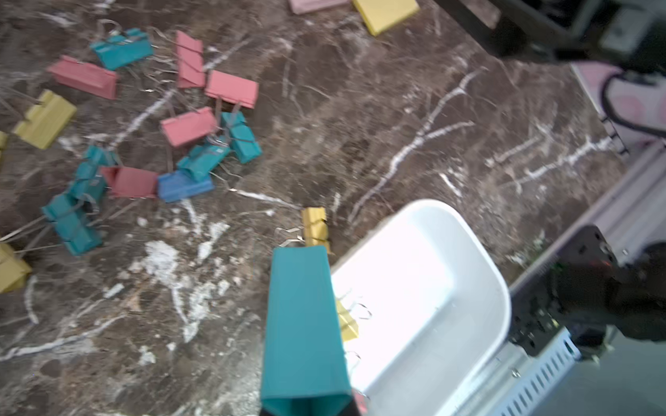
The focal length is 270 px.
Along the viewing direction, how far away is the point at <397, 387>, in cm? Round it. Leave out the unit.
30
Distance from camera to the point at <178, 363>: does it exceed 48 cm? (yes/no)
no
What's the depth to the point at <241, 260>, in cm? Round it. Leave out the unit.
28
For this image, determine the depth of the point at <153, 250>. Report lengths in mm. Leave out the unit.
260
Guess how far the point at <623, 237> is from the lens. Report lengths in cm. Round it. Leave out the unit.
45
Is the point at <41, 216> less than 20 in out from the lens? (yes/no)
yes
